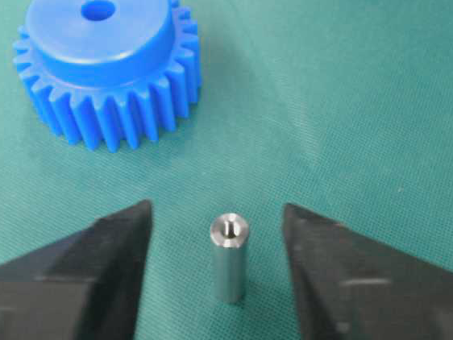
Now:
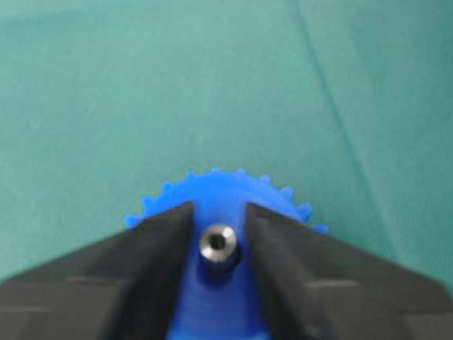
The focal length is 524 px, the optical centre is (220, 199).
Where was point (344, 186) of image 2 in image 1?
[217, 10]
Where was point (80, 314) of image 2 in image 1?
on the gripper
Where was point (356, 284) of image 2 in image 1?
on the gripper
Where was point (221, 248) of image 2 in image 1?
moved
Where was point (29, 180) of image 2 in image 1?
out of view
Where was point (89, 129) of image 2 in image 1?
out of view
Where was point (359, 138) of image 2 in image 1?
out of view
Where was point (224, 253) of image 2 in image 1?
moved
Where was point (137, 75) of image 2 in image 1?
out of view
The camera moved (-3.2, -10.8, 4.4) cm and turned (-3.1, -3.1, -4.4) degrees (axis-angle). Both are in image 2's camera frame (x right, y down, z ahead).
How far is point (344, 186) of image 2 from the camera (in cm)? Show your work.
In image 1: (217, 10)
Lens distortion: small
Without the rotation = (217, 10) rotated by (3.1, 3.1, 4.4) degrees = (262, -22)
Shift in y = -22 - 186 = -208 px
Pixels from centre = -22 - 199 = -221 px
Depth = (focal length * move down - pixels from centre * move ahead) / shift = (524 * (-10.8) - (-221) * 4.4) / (-208) = (-5659.2 - (-972.4)) / (-208) = -4686.8 / (-208) = 22.5 cm
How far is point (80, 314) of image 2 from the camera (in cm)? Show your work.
In image 1: it moves with the camera, so can't triangulate
Depth: about 8.8 cm
